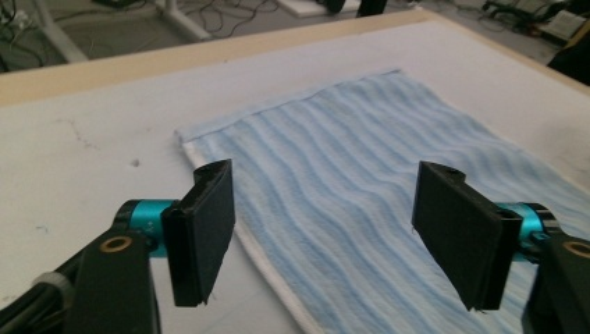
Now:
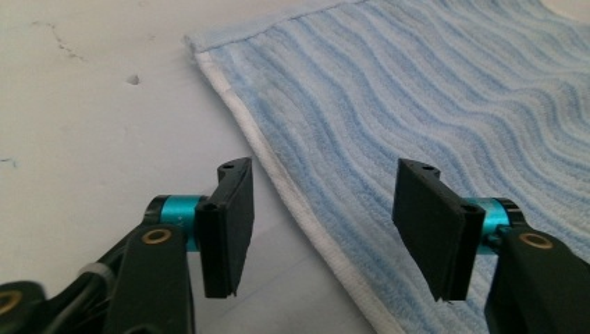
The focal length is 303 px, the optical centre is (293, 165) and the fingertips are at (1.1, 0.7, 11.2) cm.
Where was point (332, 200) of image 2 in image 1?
[281, 249]
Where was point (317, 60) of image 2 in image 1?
[272, 146]
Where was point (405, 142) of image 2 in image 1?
[333, 205]
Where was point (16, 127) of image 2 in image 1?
[46, 202]
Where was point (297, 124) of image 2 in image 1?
[256, 195]
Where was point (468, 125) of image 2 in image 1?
[377, 191]
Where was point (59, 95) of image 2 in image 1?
[78, 176]
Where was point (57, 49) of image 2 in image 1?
[76, 140]
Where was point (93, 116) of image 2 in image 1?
[105, 192]
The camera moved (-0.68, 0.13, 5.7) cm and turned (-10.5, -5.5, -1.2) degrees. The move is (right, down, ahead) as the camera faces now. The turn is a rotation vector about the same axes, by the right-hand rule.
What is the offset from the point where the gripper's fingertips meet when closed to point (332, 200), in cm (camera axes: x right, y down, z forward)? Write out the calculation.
Same point in image 1: (281, 249)
Lens distortion: small
Corrected for the turn = (281, 249) rotated by (10.5, 5.5, 1.2) degrees = (309, 192)
Parallax in x = 309 - 332 = -23 px
Pixels from centre = 309 - 293 = 16 px
Depth = (focal length · move right - pixels from centre · move ahead) / parallax = (303 · (-0.68) - 16 · 5.7) / (-23) = (-206.04 - 91.2) / (-23) = -297.24 / (-23) = 12.9 cm
Right of the camera = (x - centre x) · depth / focal length = (332 - 293) · 12.9 / 303 = 1.7 cm
Down from the camera = (y - centre y) · depth / focal length = (200 - 165) · 12.9 / 303 = 1.5 cm
Offset = (right, down, depth) - fingertips = (1.7, 1.5, 12.9) - (1.1, 0.7, 11.2) = (0.6, 0.8, 1.7) cm
Between the fingers? maybe
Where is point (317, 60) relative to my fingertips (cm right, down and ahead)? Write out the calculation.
Same point in image 1: (272, 146)
Lens distortion: small
Corrected for the turn = (272, 146) rotated by (10.5, 5.5, 1.2) degrees = (302, 89)
Parallax in y = 89 - 60 = 29 px
Pixels from centre = 89 - 165 = -76 px
Depth = (focal length · move down - pixels from centre · move ahead) / parallax = (303 · 0.13 - (-76) · 5.7) / 29 = (39.39 - (-433.2)) / 29 = 472.59 / 29 = 16.3 cm
Right of the camera = (x - centre x) · depth / focal length = (317 - 293) · 16.3 / 303 = 1.3 cm
Down from the camera = (y - centre y) · depth / focal length = (60 - 165) · 16.3 / 303 = -5.6 cm
Offset = (right, down, depth) - fingertips = (1.3, -5.6, 16.3) - (1.1, 0.7, 11.2) = (0.2, -6.3, 5.1) cm
Between the fingers? no
